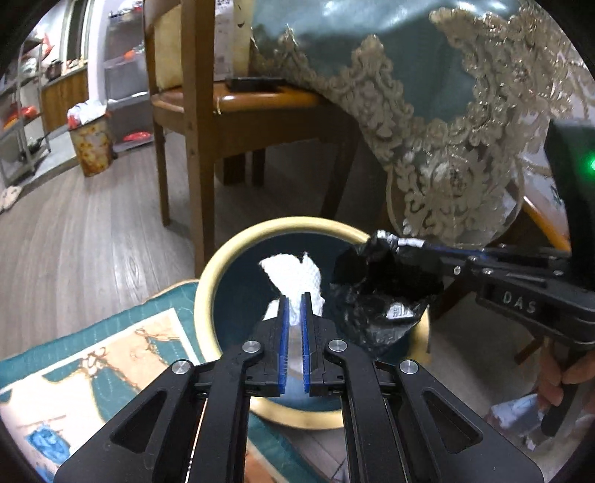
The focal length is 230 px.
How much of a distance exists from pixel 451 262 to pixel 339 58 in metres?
0.277

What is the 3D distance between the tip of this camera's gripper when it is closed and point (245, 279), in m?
0.158

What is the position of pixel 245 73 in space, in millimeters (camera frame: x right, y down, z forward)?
(-111, -359, 370)

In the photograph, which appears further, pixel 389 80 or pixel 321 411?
pixel 389 80

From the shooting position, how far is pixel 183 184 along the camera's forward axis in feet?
2.582

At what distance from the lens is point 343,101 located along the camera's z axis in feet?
0.904

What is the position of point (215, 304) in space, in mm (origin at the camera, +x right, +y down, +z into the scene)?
(-87, 62, 223)

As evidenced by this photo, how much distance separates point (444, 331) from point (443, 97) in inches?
22.87

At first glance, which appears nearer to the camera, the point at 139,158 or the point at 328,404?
the point at 328,404

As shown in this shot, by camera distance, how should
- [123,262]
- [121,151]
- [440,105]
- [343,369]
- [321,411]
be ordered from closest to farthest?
1. [343,369]
2. [321,411]
3. [440,105]
4. [123,262]
5. [121,151]

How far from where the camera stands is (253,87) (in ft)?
0.838

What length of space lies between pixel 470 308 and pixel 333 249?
0.605 m

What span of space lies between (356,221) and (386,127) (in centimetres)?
52.8

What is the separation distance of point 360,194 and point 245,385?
0.937 meters

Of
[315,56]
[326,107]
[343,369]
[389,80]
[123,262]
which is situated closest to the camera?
[343,369]

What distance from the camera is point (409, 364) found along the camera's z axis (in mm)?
65

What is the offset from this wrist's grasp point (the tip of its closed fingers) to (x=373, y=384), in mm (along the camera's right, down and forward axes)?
(23, 8, -73)

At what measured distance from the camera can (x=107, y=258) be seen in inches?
19.66

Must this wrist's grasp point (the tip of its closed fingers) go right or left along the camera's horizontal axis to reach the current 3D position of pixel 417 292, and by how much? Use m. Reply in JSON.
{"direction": "right", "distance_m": 0.096}

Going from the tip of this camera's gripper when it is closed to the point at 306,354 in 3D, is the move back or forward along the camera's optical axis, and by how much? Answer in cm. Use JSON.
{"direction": "back", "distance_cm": 5.3}

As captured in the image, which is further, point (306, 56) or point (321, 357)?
point (306, 56)

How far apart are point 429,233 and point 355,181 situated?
2.577 ft

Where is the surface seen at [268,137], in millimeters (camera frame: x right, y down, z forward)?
(-45, -162, 314)

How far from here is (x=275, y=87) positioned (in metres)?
0.266

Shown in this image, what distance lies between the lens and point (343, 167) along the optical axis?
0.511 meters

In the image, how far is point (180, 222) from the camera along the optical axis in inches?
25.42

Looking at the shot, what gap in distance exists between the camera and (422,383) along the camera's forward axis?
0.182 feet
